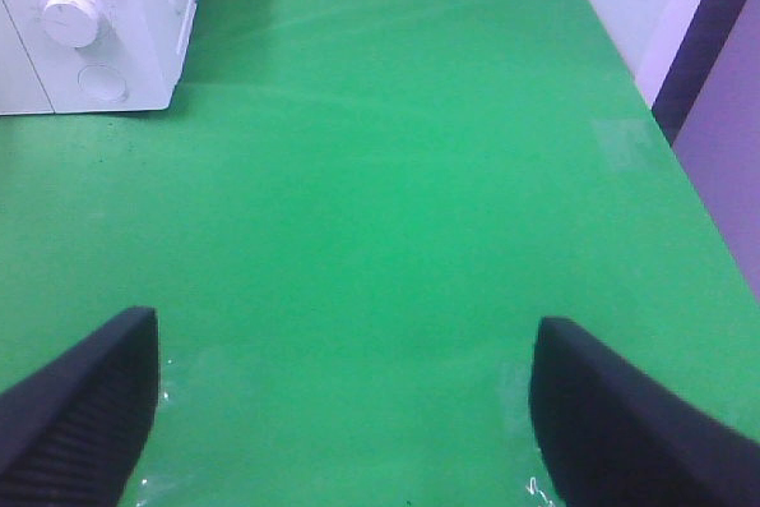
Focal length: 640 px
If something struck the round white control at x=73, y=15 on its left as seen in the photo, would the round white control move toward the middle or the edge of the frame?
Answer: The middle.
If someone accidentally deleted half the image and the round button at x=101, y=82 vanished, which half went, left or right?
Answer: Left.
